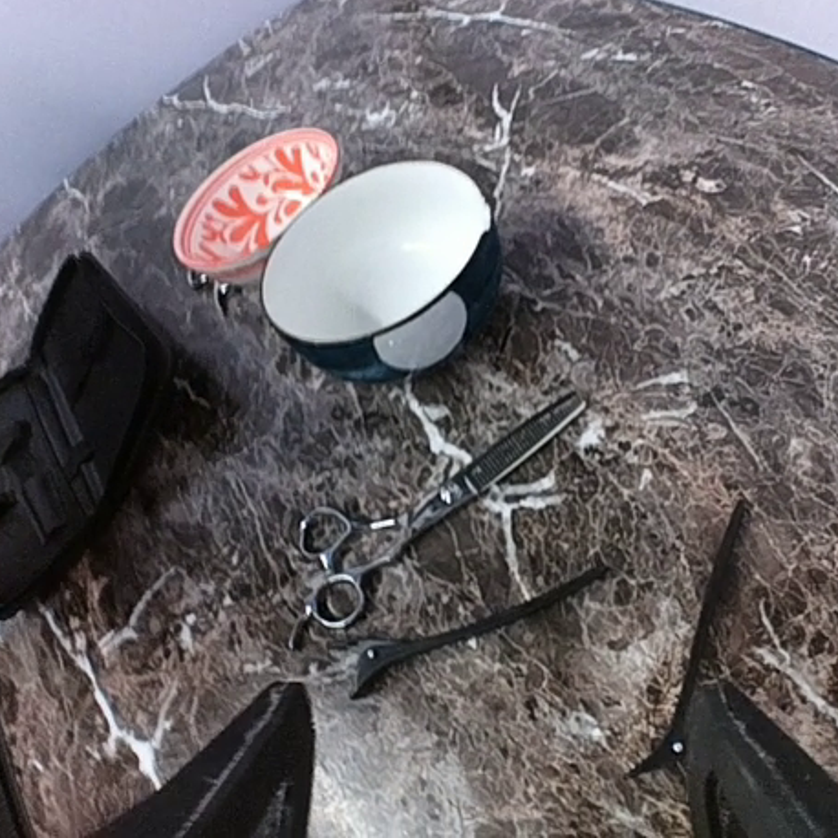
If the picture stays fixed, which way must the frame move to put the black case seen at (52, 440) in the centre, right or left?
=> Left
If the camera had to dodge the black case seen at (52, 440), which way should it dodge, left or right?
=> Right
